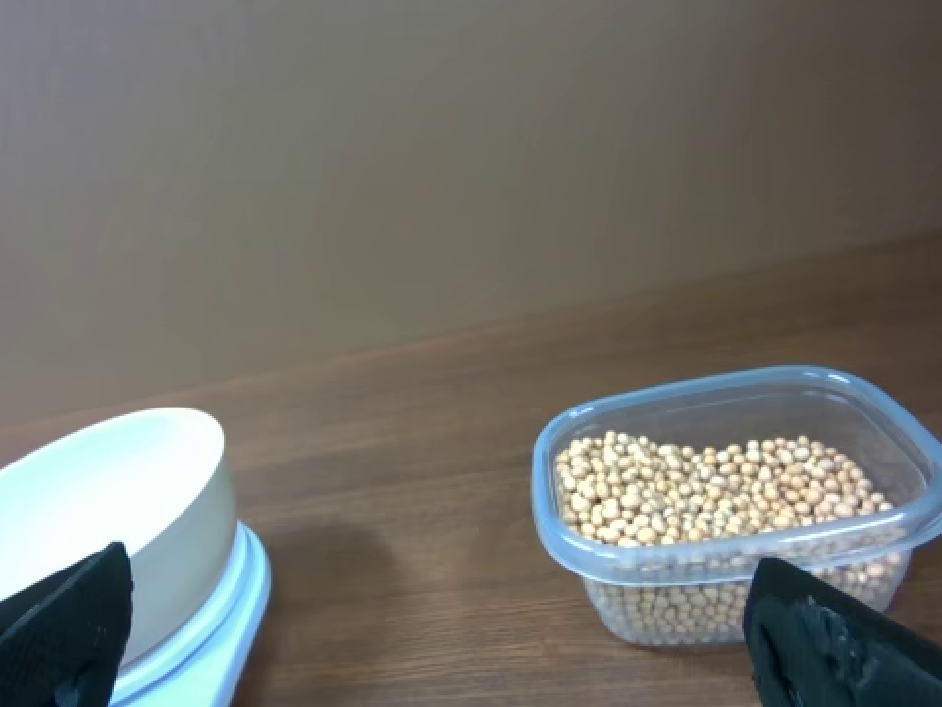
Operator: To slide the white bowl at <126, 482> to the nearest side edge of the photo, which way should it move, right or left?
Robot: left
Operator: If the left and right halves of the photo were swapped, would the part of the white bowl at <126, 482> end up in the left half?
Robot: no
